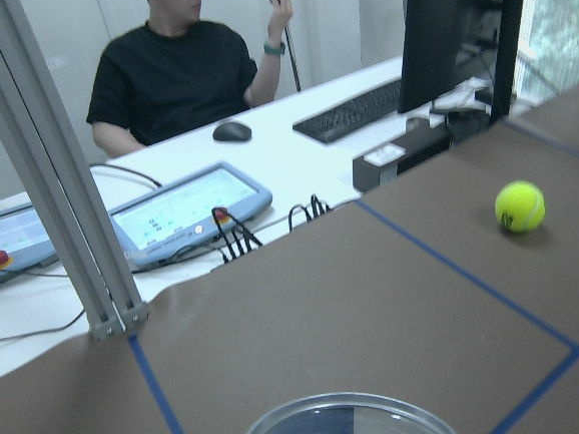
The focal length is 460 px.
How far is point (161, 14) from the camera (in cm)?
140.0
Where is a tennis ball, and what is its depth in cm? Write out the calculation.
Location: (519, 206)
Edge pixels: (519, 180), (519, 232)
Apparent size = 232 - 180 = 52 px
Actual size ~ 7.4 cm
Distance = focal length * actual size / apparent size = 460 * 7.4 / 52 = 65.5 cm
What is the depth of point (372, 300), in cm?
58.9
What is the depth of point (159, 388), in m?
0.510
